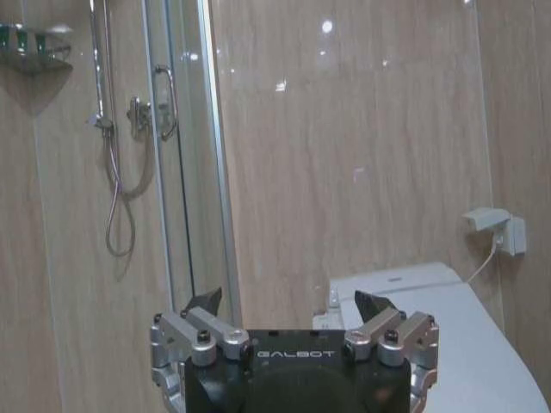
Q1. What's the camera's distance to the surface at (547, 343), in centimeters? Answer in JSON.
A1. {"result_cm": 88}

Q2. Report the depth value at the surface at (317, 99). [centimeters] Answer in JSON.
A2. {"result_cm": 112}

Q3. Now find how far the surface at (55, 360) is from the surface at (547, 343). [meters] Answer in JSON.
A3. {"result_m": 1.87}

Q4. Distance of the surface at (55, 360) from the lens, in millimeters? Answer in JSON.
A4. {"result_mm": 1233}

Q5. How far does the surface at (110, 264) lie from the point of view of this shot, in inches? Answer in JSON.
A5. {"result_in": 47}

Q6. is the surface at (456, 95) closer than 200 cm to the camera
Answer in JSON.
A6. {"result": true}

